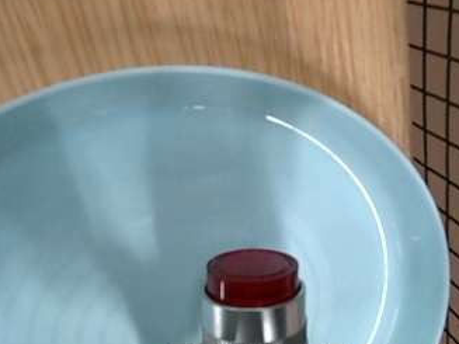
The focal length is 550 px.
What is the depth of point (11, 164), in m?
0.137
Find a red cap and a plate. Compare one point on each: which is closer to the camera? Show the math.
Red cap: at (247, 277), depth ~ 12.7 cm
Plate: at (23, 273), depth ~ 15.3 cm
Depths: 12.7 < 15.3
Closer: red cap
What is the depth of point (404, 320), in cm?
19.9
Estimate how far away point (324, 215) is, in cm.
17.4
